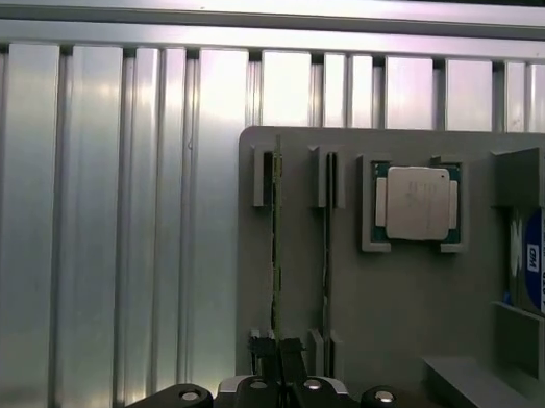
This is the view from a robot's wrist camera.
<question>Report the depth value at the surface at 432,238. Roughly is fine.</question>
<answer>0.24 m</answer>
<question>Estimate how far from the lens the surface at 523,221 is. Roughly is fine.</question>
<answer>0.24 m</answer>
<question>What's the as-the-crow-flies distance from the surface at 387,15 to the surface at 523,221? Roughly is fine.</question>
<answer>0.15 m</answer>
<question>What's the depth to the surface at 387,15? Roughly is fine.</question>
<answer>0.27 m</answer>
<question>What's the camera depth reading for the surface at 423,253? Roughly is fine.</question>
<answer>0.25 m</answer>
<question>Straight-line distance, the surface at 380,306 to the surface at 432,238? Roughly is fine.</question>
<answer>0.05 m</answer>
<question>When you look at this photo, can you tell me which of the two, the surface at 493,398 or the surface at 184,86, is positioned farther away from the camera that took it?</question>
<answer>The surface at 184,86</answer>
